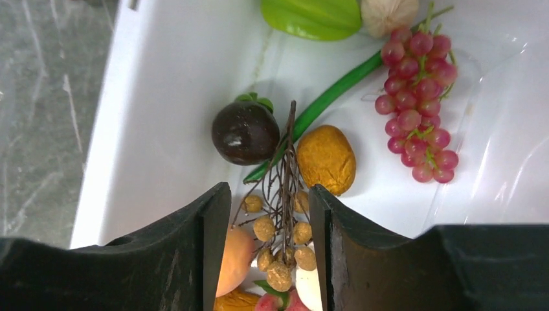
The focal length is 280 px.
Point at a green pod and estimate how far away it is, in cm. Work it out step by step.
Position in the image: (315, 19)
Opposite edges: (265, 20), (360, 20)
Apparent span = 360 − 265 = 95 px
Real span ≈ 8.8 cm
Distance = focal length × real span ÷ apparent span = 280 × 8.8 ÷ 95 = 25.9 cm
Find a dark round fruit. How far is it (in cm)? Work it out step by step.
Position in the image: (245, 126)
Opposite edges: (212, 133), (279, 133)
Apparent span = 279 − 212 = 67 px
Real span ≈ 6.1 cm
Distance = focal length × real span ÷ apparent span = 280 × 6.1 ÷ 67 = 25.5 cm
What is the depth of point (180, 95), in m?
0.209
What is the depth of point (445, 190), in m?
0.272
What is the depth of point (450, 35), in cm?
26.1
